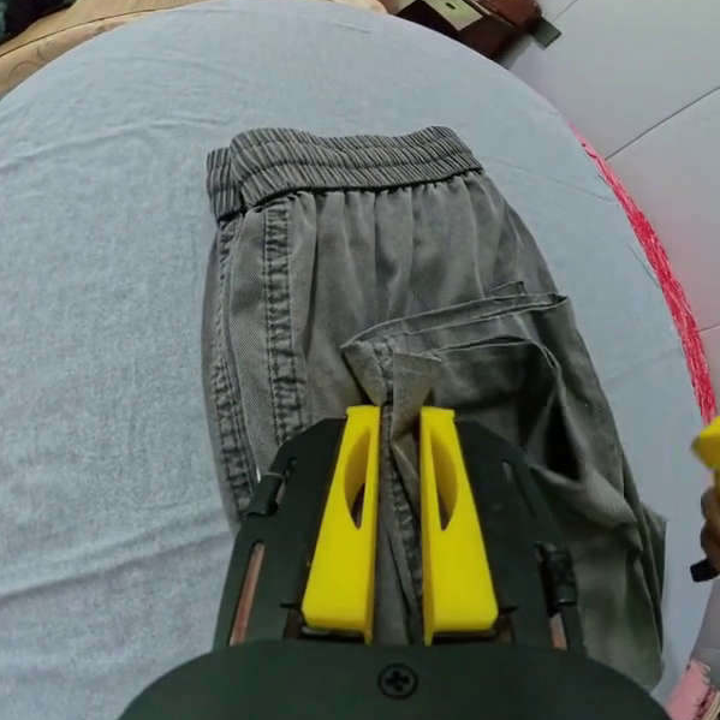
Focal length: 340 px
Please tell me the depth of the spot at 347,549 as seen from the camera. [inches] 2.7 in
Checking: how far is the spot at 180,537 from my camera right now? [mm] 141 mm
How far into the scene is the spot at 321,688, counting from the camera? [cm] 3.7 cm
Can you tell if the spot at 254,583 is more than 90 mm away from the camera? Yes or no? no
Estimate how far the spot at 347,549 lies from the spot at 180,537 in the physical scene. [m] 0.123 m
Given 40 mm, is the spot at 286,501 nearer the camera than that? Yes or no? no
